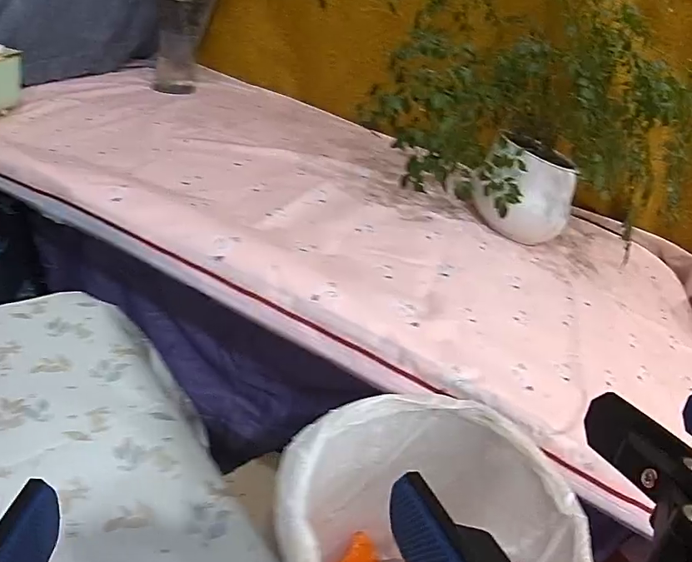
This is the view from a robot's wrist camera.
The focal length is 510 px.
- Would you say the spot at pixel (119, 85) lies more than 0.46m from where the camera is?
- yes
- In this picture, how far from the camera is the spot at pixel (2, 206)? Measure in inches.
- about 25.2in
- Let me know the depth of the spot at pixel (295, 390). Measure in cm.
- about 70.8cm
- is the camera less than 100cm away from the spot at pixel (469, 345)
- yes
